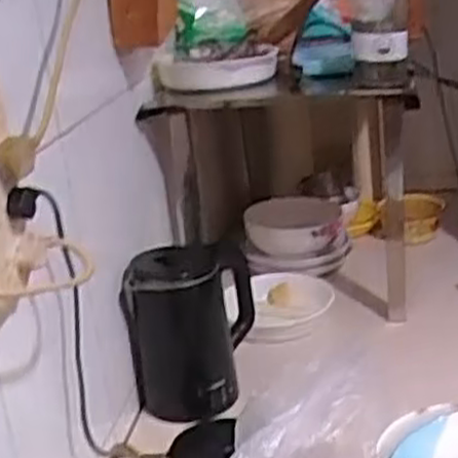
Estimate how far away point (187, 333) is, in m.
1.077
